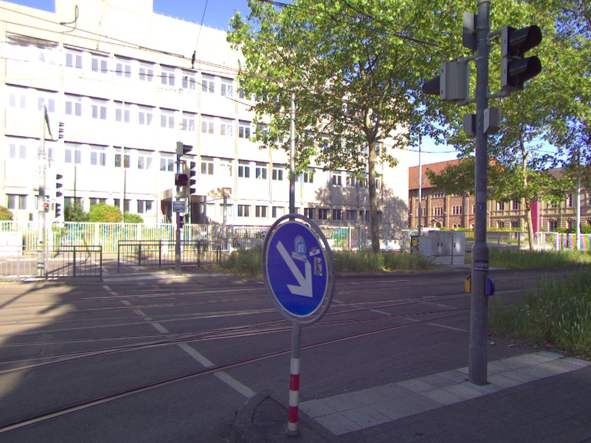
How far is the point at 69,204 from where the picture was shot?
36.9 m

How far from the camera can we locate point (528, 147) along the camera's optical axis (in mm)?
26495

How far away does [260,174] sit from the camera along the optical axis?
171 feet

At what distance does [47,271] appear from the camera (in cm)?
1288

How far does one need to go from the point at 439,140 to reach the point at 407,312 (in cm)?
1500

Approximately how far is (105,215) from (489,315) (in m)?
29.8

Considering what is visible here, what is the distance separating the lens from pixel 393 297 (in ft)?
32.9

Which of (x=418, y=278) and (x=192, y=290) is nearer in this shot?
(x=192, y=290)

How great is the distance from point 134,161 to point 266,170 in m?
15.9

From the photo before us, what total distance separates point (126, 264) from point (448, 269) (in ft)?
41.5

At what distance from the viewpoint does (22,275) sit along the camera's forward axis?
36.3 feet

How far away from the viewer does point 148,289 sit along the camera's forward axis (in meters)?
10.5

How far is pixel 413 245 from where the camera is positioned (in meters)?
20.2

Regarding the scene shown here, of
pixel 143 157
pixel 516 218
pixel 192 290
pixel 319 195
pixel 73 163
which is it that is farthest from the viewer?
pixel 516 218

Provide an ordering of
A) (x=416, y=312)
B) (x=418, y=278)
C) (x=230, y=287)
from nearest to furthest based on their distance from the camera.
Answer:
(x=416, y=312) → (x=230, y=287) → (x=418, y=278)

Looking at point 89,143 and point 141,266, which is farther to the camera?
point 89,143

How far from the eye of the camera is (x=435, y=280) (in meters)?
13.6

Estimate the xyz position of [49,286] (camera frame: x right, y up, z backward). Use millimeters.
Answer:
(-6360, -1616, -10526)

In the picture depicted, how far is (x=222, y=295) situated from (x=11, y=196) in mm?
38364

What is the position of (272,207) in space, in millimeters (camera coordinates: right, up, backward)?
(-3375, 1879, -61062)

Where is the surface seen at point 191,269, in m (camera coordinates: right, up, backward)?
(-3.51, -1.57, -13.87)

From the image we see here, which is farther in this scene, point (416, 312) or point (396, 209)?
point (396, 209)

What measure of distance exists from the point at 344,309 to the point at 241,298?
2.38m
